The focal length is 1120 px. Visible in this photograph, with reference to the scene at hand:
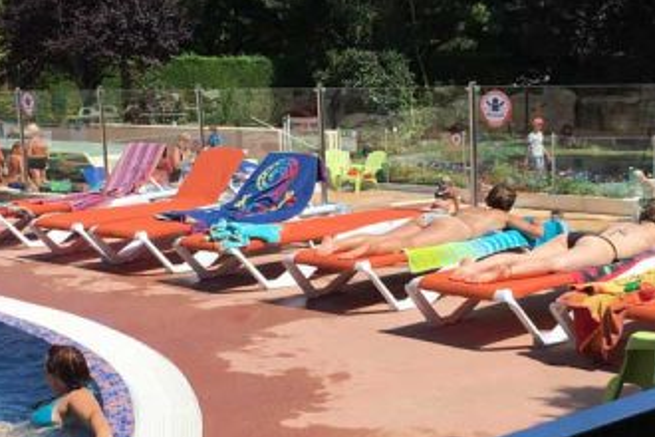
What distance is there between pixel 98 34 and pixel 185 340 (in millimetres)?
23992

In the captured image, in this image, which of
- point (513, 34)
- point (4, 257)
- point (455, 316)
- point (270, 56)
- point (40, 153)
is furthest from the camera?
point (270, 56)

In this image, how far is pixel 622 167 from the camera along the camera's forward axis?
45.4 ft

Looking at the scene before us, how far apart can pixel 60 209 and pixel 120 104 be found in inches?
286

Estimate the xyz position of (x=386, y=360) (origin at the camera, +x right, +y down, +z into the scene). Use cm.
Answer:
(40, 98, 769)

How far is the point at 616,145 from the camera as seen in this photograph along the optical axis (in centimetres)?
1378

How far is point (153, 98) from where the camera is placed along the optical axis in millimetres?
21153

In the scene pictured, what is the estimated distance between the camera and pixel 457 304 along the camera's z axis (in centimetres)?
925

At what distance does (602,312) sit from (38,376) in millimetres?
4071

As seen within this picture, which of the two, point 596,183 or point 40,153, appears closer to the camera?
point 596,183

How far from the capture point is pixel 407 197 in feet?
52.6

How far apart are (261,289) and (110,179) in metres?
5.00

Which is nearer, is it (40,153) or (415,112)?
(415,112)

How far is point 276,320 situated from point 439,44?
2737cm

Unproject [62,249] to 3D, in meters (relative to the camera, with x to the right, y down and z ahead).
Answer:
(-3.01, 0.35, 12.60)

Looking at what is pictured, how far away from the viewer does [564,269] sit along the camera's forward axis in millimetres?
8458

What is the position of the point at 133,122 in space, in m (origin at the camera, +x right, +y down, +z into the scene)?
(-3.56, -1.77, 20.57)

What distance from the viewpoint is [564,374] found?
282 inches

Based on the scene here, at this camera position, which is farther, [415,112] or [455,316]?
[415,112]

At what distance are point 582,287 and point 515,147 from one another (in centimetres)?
724

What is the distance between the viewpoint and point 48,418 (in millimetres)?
6703

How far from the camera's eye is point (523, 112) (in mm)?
14458

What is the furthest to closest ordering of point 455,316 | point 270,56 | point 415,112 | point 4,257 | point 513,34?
point 270,56 > point 513,34 > point 415,112 > point 4,257 > point 455,316
